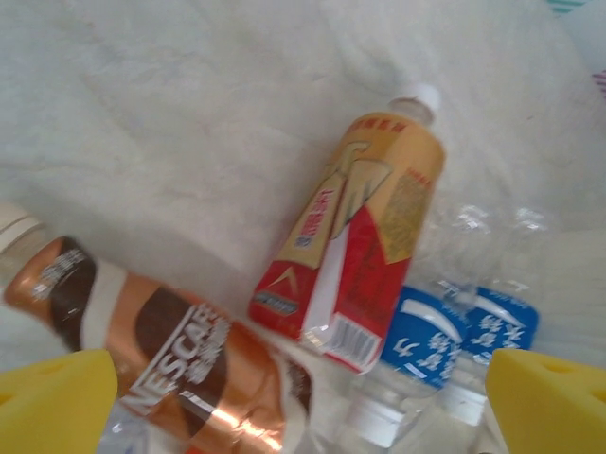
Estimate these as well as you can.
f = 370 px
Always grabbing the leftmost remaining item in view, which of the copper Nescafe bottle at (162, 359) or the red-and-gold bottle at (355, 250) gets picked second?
the red-and-gold bottle

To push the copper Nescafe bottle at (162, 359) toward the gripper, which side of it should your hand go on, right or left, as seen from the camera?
left

